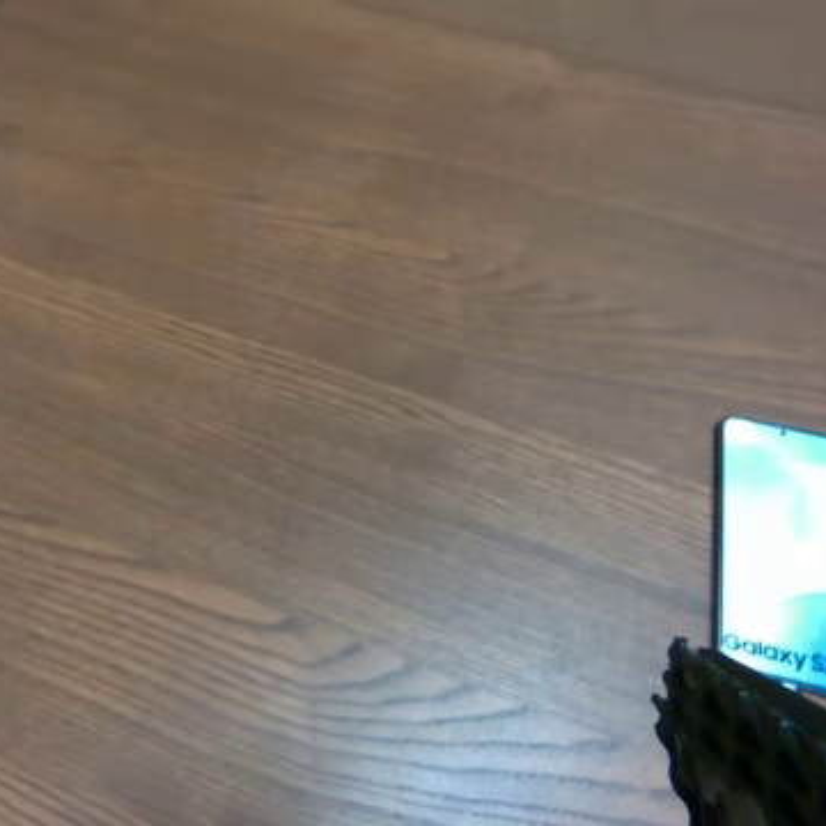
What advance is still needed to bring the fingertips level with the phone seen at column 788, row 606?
Estimated 25 cm.

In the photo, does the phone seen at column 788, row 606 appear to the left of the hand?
Nope.

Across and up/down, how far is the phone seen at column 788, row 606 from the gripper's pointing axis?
The gripper should go 26 cm to the right and 20 cm down.

